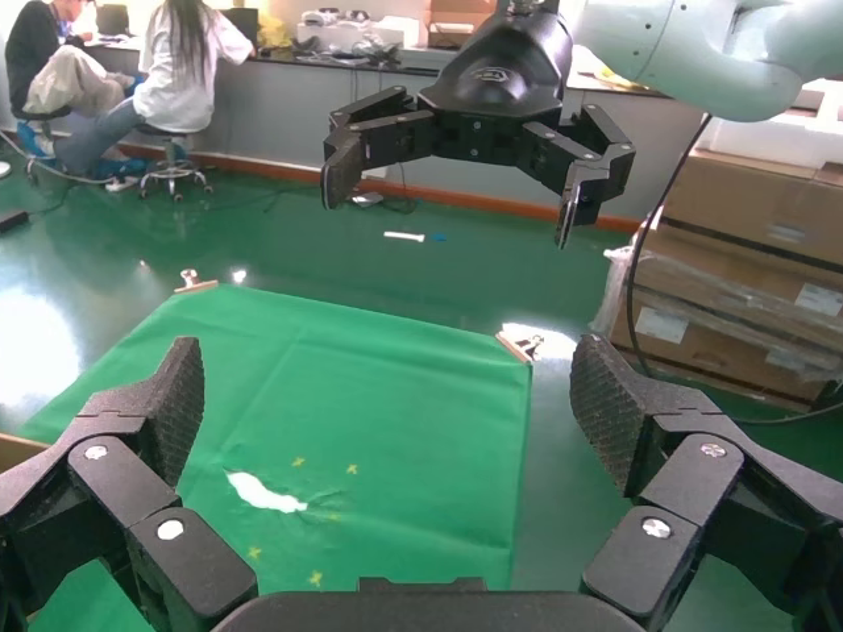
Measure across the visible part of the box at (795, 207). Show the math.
Real span ≈ 28.3 cm
Edge pixels: (783, 269), (803, 168)
Span in the image = √((803 - 783)² + (269 - 168)²) = 103 px
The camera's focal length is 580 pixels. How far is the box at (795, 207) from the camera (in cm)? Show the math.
Distance from the camera = focal length × real span / span in the image = 580 × 28.3 / 103 = 159.4 cm
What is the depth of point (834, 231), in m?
1.543
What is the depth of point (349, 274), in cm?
263.3
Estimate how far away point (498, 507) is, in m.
0.620
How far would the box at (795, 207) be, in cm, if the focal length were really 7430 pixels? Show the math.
Distance from the camera = focal length × real span / span in the image = 7430 × 28.3 / 103 = 2041.4 cm
